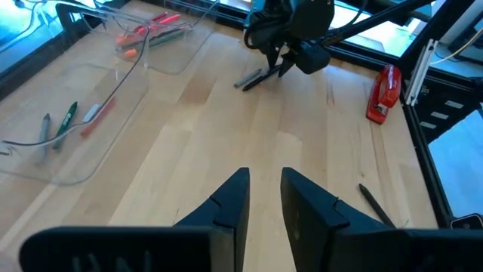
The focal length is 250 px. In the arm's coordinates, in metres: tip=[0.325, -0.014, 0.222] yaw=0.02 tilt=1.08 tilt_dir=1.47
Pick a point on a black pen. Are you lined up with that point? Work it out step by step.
Black pen: pixel (255, 81)
Going straight down, the gripper lands: below the picture
Error right in the picture ≈ 0.060 m
Error up in the picture ≈ 0.369 m
Picture right, in the arm's axes = (cos(yaw), sin(yaw)) = (cos(0.02), sin(0.02)) = (1.000, 0.020)
Picture up, in the arm's axes = (-sin(yaw), cos(yaw)) = (-0.020, 1.000)
Move = error right * picture right + error up * picture up = 0.060 * (1.000, 0.020) + 0.369 * (-0.020, 1.000) = (0.053, 0.370) m
New position = tip + move = (0.325, -0.014) + (0.053, 0.370) = (0.378, 0.356) m
Length of the move = sqrt(0.053^2 + 0.370^2) = 0.374 m
Lined up (within 0.02 m)? 0.374 >= 0.02, so no
